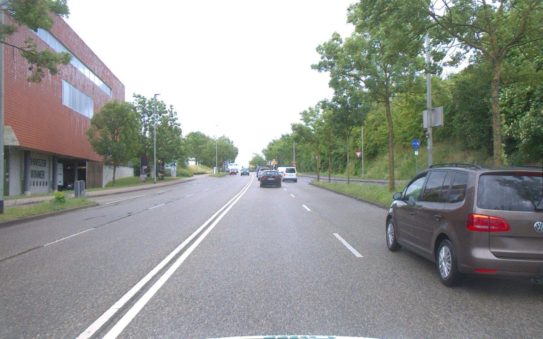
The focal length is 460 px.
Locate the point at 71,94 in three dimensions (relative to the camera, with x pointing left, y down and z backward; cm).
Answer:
(2285, -768, -5103)

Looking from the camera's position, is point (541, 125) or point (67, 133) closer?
point (541, 125)

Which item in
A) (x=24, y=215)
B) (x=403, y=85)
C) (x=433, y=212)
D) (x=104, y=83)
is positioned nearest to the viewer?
(x=433, y=212)

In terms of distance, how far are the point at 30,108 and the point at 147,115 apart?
19.1 m

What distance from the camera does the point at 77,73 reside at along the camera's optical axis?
53073 millimetres

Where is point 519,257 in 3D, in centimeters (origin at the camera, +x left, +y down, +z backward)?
(-264, 94, -495)

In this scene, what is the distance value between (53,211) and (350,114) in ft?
72.9

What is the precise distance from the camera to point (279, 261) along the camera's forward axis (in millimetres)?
7634

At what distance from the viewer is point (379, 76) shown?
71.2 ft

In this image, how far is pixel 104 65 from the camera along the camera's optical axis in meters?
66.3

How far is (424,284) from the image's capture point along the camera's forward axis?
624 centimetres

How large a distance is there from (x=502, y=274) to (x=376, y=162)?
52187 mm

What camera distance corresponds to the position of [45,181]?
159 feet

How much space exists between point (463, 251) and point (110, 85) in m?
71.6

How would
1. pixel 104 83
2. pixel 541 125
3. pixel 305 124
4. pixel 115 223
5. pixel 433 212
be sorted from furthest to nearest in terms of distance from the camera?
pixel 104 83 > pixel 305 124 > pixel 541 125 > pixel 115 223 > pixel 433 212

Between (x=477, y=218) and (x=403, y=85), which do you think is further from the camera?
(x=403, y=85)

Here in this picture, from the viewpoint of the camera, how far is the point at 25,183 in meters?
42.2

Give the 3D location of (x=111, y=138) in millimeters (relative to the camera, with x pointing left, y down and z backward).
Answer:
(17227, -2828, -47714)

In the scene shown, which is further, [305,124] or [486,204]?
[305,124]

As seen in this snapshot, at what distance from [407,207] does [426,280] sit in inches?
67.8

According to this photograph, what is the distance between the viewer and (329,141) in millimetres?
40471

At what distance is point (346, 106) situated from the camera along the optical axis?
102 feet

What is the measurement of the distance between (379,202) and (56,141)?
37.2 metres
